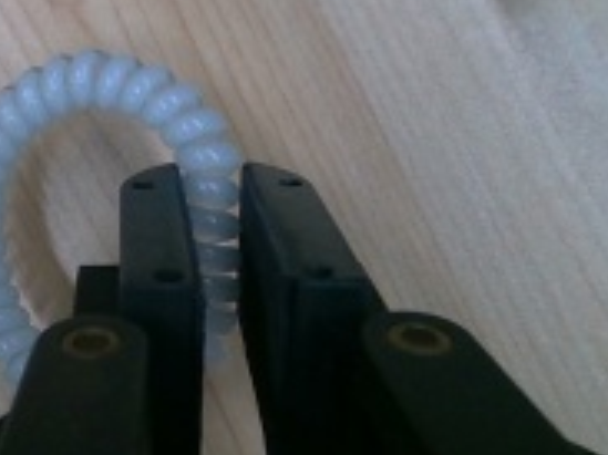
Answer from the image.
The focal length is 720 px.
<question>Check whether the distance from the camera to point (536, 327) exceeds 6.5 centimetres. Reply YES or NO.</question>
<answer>YES</answer>
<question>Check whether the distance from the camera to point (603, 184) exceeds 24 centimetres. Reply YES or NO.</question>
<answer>NO</answer>
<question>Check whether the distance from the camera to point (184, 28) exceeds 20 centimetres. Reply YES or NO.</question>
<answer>NO</answer>
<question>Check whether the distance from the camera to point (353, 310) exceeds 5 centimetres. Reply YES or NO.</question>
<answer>YES</answer>
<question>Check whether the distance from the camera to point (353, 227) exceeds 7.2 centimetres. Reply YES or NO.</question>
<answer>YES</answer>
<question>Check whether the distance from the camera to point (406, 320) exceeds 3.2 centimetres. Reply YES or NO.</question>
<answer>YES</answer>
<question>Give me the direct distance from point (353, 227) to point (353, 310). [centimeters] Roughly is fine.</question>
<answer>6 centimetres</answer>
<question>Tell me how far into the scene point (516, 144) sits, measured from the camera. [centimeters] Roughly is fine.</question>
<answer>14 centimetres</answer>
